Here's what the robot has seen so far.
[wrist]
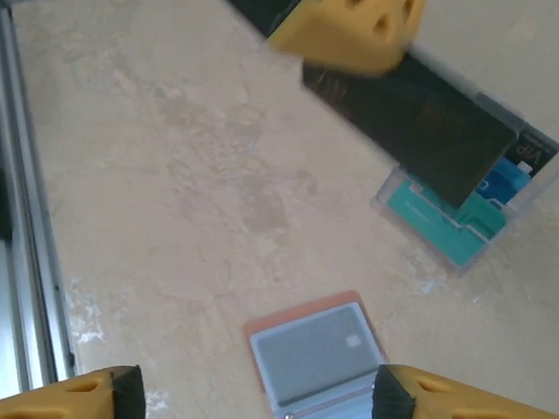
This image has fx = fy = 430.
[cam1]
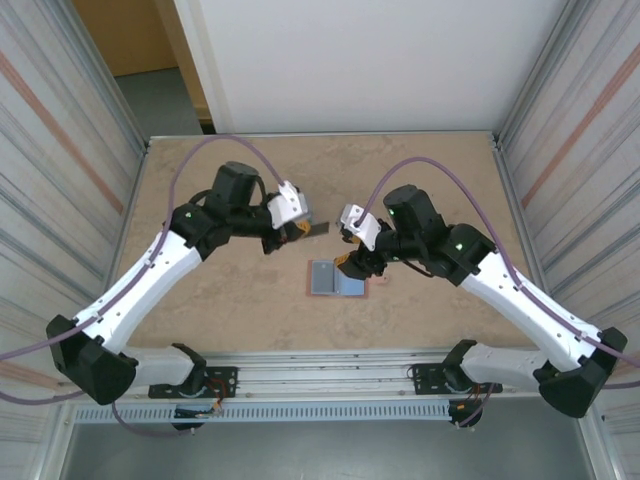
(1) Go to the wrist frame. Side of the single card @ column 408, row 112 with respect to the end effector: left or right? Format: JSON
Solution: {"estimate": "right"}
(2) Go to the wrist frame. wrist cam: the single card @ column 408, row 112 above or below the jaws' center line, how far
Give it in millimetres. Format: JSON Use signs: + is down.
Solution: {"down_mm": -43}
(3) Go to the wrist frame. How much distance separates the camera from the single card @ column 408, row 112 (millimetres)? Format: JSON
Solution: {"estimate_mm": 146}
